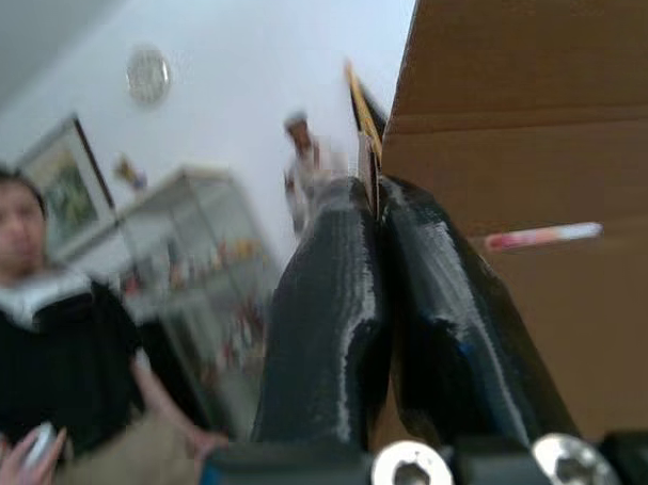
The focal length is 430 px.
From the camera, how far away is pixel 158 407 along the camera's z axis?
104.9 cm

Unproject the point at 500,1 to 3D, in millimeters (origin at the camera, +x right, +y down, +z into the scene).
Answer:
(35, -48, 83)

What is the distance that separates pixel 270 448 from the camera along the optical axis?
6.1 cm

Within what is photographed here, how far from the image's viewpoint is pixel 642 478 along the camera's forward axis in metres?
0.061

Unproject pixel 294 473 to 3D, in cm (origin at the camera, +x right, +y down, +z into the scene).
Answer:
(-0.4, 3.1, 5.8)

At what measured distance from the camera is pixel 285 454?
60mm

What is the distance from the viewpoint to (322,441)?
0.063 m

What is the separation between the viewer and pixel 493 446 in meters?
0.063

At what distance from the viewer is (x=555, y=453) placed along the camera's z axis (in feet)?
0.200

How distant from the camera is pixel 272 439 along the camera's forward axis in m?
0.067

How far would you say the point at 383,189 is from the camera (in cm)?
8.1
